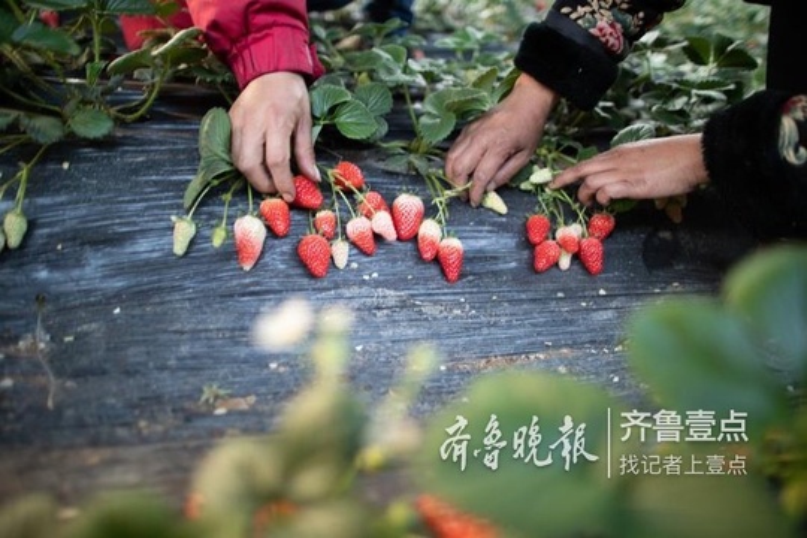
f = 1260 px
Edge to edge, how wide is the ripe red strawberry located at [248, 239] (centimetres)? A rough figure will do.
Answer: ~3 cm.
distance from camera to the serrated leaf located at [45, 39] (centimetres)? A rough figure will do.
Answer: ~109 cm.
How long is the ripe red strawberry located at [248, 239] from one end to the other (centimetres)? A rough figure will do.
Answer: ~5 cm.
